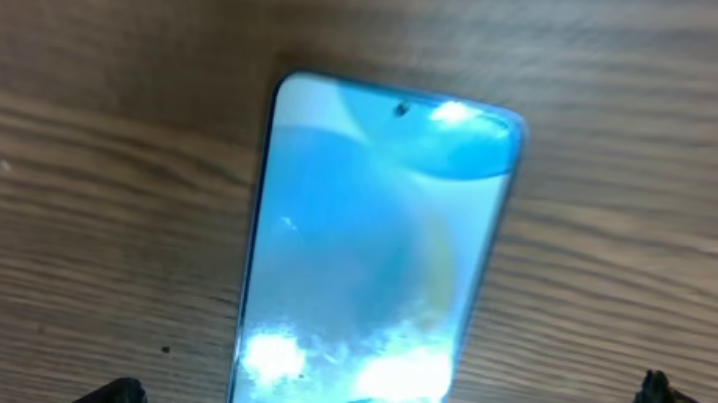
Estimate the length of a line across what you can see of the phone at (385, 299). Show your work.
Physical size ≈ 7.5 cm
Opposite edges: (245, 274), (469, 315)
Size in pixels = √((469 − 245)² + (315 − 274)²) = 228 px
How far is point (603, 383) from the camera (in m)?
0.19
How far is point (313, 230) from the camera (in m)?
0.16
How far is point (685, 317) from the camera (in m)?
0.18
